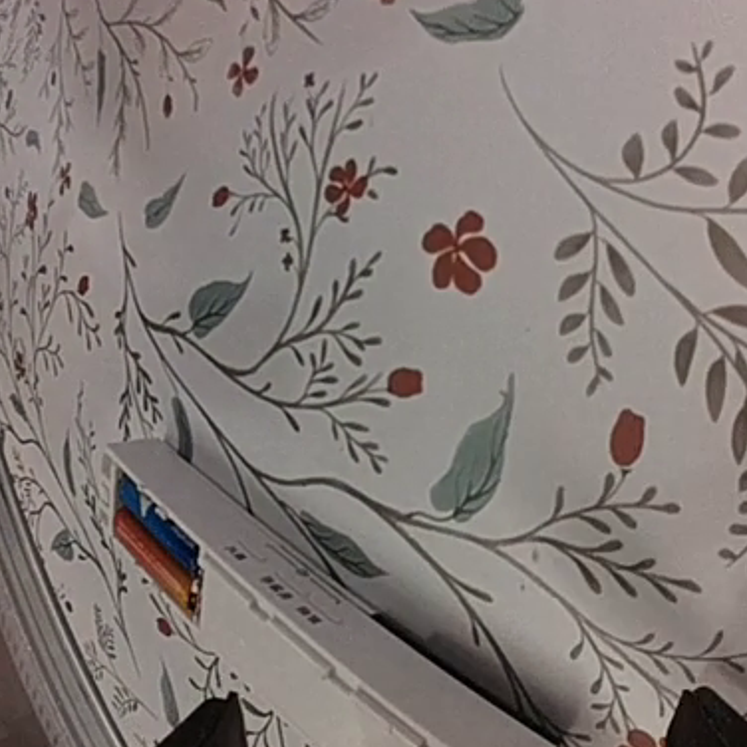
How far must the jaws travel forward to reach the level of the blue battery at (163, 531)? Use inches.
Looking down the gripper's axis, the fingertips are behind the blue battery at (163, 531) by 2.8 inches.

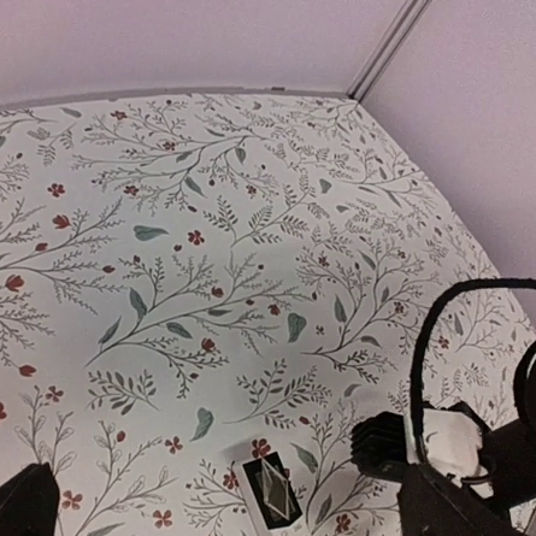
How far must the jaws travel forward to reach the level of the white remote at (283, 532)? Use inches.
Looking down the gripper's axis, the fingertips are behind the white remote at (283, 532) by 3.5 inches.

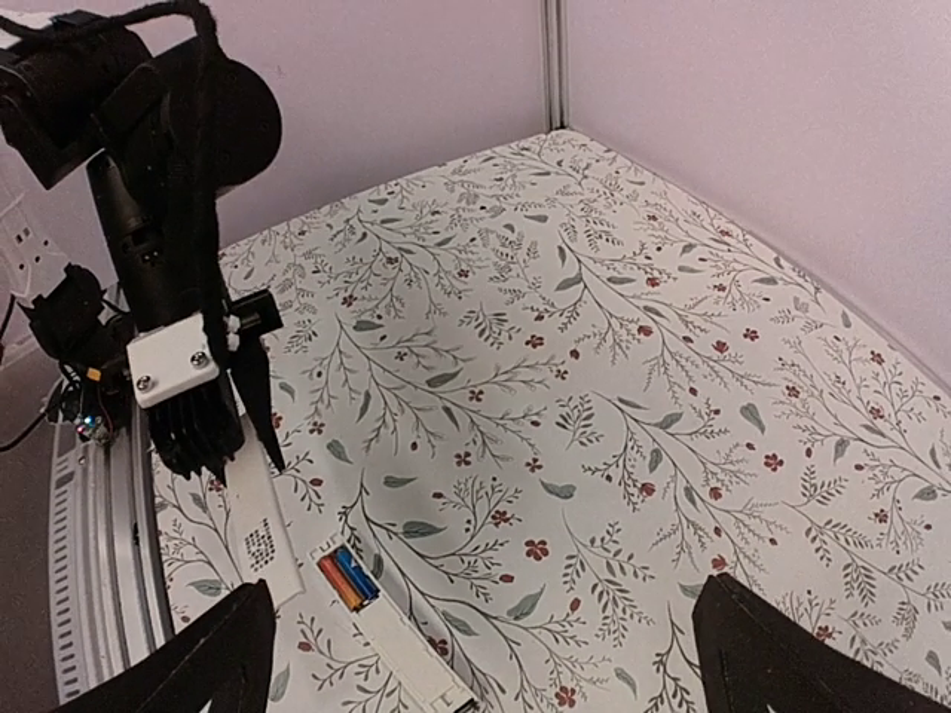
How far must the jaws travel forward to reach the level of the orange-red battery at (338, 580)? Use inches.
Looking down the gripper's axis, the fingertips are behind the orange-red battery at (338, 580) by 6.0 inches.

